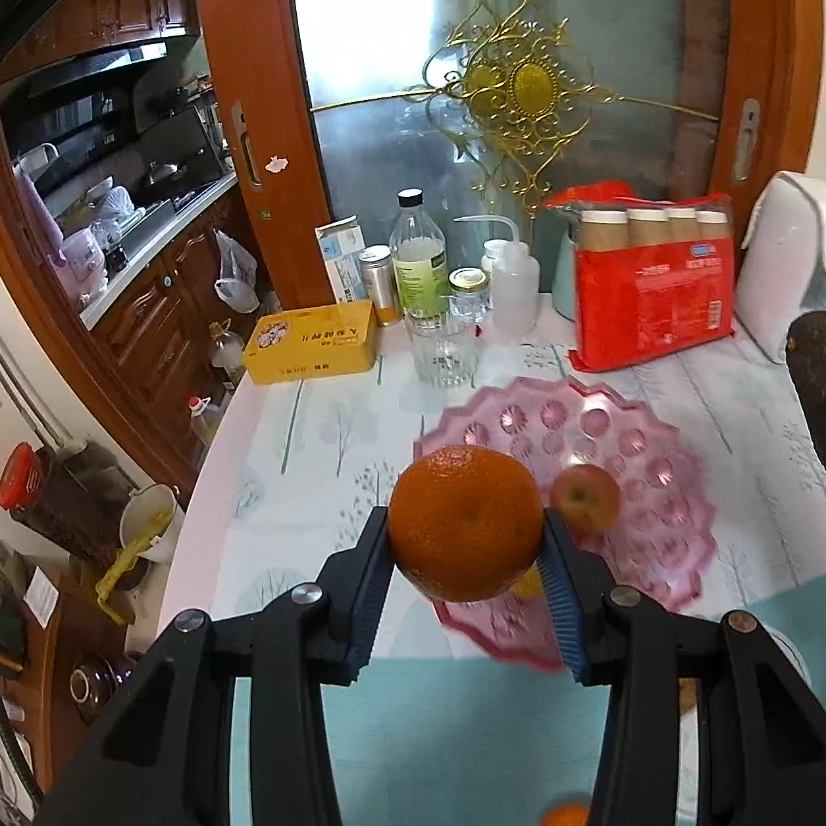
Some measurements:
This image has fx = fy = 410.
(1) Should the photographer's focus distance for the worktop near [305, 445] be set nearer or farther compared with that for the orange near [466, 522]?
Solution: farther
(2) If you removed whichever of the orange near [466, 522] or the worktop near [305, 445] is further right in the image, which would remain?
Solution: the worktop
(3) Towing the orange near [466, 522] and the worktop near [305, 445] away from the lens together, is the orange near [466, 522] the trailing one?
Solution: yes
